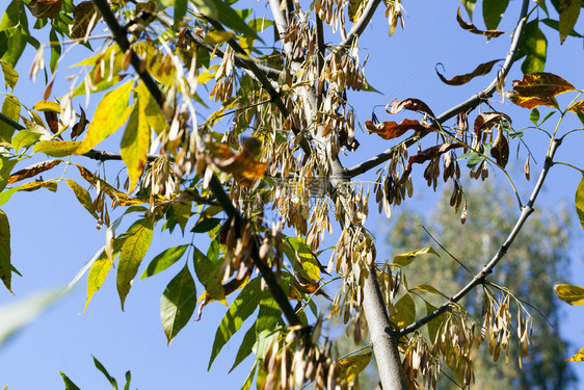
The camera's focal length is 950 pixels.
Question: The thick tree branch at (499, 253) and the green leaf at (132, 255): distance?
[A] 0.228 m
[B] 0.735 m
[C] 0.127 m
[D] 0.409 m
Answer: [D]

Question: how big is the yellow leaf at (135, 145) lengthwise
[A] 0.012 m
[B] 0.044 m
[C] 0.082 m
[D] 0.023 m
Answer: [C]

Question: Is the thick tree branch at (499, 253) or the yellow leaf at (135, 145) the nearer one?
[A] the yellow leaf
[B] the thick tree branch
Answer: [A]

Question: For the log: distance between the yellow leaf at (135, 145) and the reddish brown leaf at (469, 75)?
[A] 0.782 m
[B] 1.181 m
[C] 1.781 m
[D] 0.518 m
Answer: [D]

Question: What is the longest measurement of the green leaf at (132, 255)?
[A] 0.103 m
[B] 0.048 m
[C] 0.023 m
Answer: [A]

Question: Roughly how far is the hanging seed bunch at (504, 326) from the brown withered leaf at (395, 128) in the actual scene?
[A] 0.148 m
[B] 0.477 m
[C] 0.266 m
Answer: [C]

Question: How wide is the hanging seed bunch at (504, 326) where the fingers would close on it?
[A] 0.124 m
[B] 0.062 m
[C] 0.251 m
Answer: [B]

